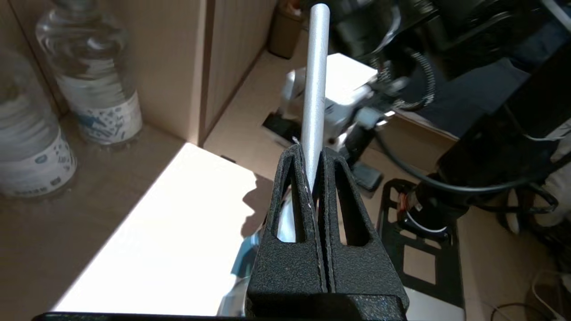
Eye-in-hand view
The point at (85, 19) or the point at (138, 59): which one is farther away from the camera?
point at (138, 59)
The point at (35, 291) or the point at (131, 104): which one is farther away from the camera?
point at (131, 104)
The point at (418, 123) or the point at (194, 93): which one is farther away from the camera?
point at (418, 123)
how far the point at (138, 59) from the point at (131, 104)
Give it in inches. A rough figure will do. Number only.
2
